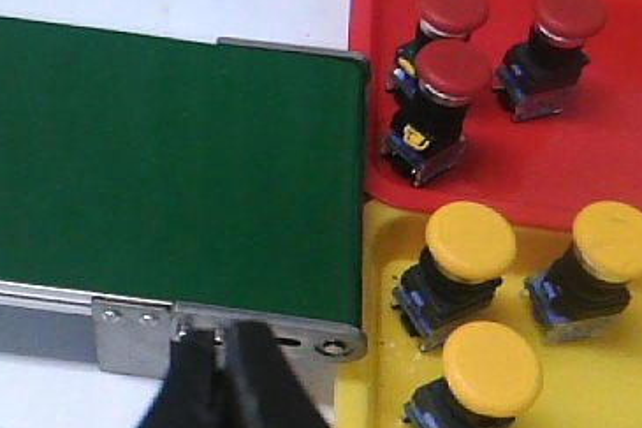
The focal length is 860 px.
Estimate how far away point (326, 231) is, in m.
0.378
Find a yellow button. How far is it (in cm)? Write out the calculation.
Position in the image: (493, 370)
Endpoints: (444, 368), (540, 368)
Apparent size = 540 − 444 = 96 px
Real size ≈ 3.7 cm
Distance = focal length × real size / apparent size = 860 × 3.7 / 96 = 33.1 cm
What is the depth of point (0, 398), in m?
0.397
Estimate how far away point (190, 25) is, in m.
0.548
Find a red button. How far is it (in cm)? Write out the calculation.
Position in the image: (454, 6)
Endpoints: (419, 7), (488, 7)
Apparent size = 488 − 419 = 69 px
Real size ≈ 3.6 cm
Distance = focal length × real size / apparent size = 860 × 3.6 / 69 = 44.9 cm
